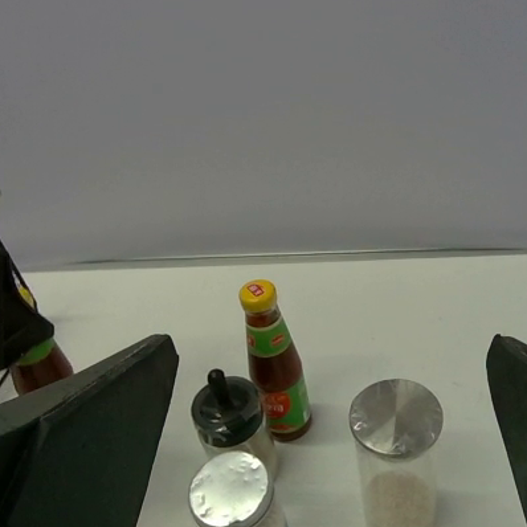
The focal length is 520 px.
Which is closer to the end-of-arm tool, the silver lid at 395,416 or the black-lidded jar at 228,413?
A) the black-lidded jar B) the silver lid
Answer: B) the silver lid
